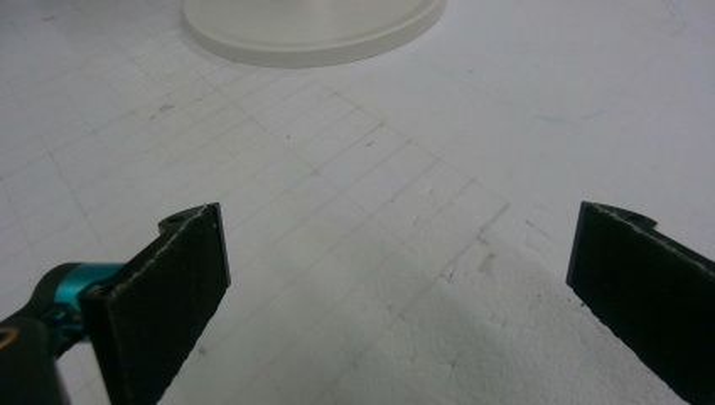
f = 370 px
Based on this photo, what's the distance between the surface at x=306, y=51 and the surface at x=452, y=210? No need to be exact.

0.14 metres

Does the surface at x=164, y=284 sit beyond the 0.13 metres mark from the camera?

no

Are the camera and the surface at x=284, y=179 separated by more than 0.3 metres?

no

